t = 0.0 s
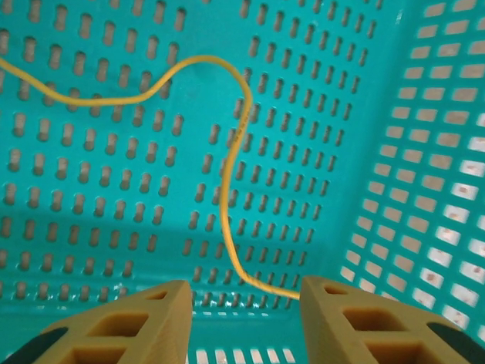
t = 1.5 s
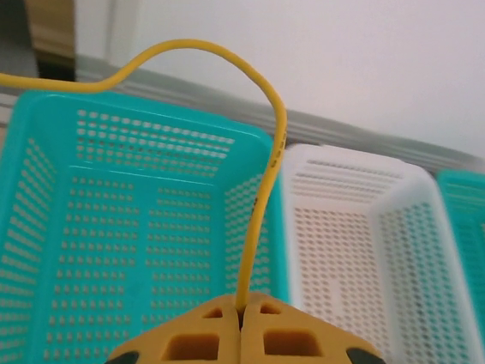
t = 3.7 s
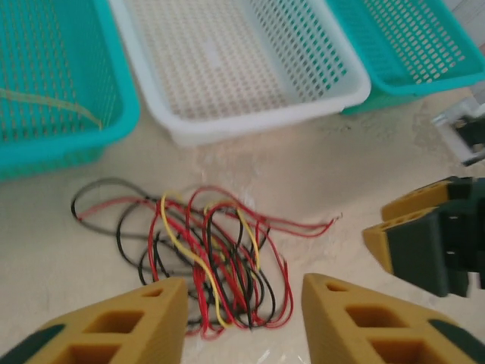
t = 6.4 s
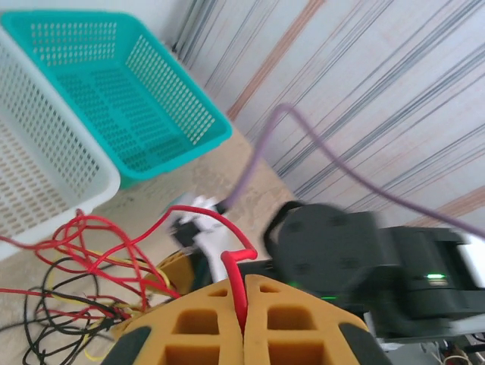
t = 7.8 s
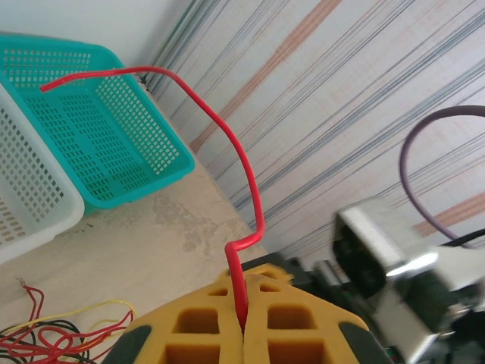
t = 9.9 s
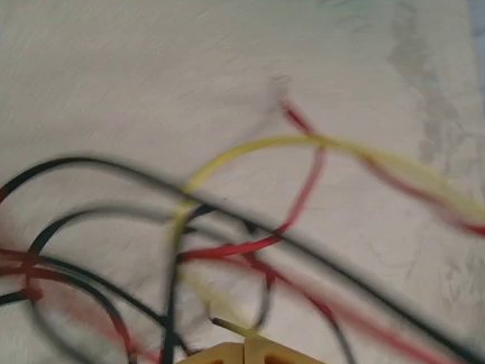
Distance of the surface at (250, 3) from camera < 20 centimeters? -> No.
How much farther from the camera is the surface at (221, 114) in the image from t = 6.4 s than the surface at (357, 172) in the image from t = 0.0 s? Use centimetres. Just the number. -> 42.9
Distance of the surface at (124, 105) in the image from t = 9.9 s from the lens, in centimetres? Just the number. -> 17.7
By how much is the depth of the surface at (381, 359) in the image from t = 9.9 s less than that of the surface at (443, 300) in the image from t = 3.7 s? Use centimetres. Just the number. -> 8.8
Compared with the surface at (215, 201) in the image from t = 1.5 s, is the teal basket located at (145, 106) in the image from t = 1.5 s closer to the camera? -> Yes.
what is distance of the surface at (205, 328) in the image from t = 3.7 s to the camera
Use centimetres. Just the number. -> 27.9
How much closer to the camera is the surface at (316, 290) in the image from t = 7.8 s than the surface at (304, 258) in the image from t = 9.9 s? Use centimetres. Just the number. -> 6.4
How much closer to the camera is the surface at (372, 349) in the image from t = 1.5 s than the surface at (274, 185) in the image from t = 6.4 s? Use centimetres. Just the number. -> 68.1
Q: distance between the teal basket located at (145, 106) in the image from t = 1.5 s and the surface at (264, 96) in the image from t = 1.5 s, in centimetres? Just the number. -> 21.4
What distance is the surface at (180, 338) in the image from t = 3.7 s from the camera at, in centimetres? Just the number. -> 8.5
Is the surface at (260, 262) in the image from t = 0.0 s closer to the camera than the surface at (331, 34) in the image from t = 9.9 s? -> Yes.
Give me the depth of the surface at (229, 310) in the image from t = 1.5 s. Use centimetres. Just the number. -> 8.0
